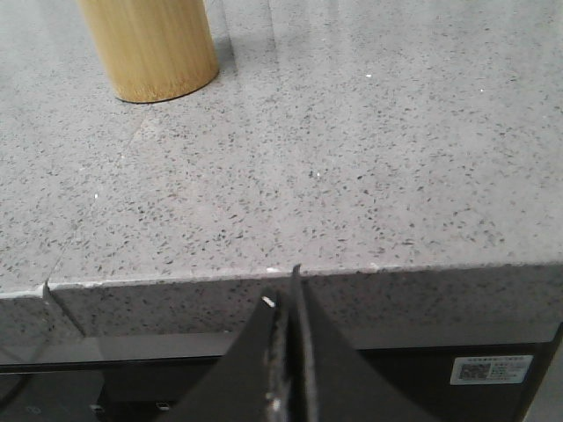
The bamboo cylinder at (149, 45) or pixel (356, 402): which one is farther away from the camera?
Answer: The bamboo cylinder at (149, 45).
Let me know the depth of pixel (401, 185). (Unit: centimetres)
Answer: 20 cm.
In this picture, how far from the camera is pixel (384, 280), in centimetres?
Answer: 16 cm.
